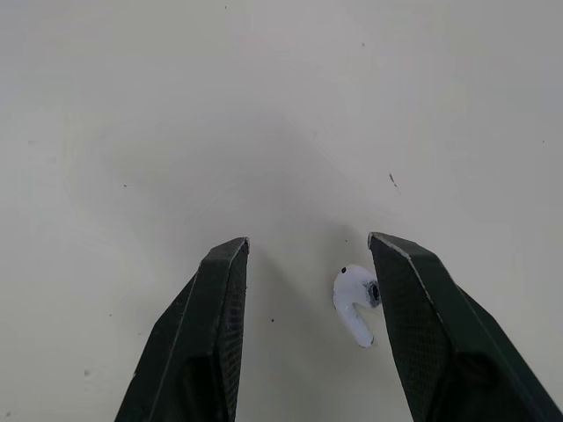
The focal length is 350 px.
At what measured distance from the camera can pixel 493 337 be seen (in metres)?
0.061

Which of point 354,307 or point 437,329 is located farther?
point 354,307

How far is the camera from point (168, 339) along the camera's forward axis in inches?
2.50

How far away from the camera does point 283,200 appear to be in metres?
0.123

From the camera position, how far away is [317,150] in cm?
12.8

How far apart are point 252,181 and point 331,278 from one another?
1.73 inches

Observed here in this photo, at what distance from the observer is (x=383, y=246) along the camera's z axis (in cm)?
9.4

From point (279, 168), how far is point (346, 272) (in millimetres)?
44

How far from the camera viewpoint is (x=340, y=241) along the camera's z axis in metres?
0.124

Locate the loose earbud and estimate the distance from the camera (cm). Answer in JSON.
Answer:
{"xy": [354, 294], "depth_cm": 11.2}

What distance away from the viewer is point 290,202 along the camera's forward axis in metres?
0.123

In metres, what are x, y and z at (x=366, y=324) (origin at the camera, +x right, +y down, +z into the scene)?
(0.029, 0.038, 0.116)

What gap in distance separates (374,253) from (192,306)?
0.060 m

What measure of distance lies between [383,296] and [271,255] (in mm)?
40

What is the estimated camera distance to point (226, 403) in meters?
0.066

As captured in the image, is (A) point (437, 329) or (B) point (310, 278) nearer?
(A) point (437, 329)

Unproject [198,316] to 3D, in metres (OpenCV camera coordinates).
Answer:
(-0.016, 0.020, 0.065)

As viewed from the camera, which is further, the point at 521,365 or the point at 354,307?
the point at 354,307
